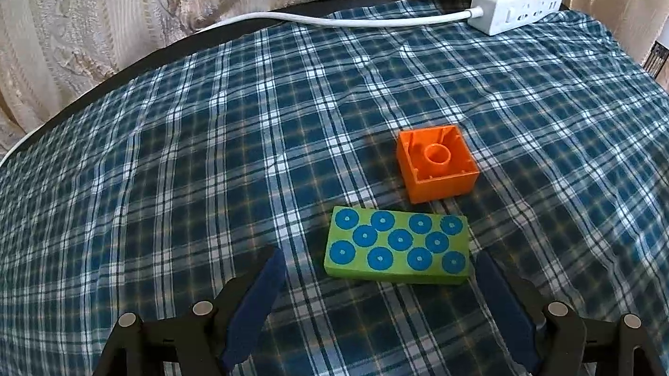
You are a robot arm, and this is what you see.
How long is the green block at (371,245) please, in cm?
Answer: 5.9 centimeters, roughly.
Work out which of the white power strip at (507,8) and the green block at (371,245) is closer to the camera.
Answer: The nearer one is the green block.
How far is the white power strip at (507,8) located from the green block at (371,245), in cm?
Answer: About 26.3 centimeters, straight-line.
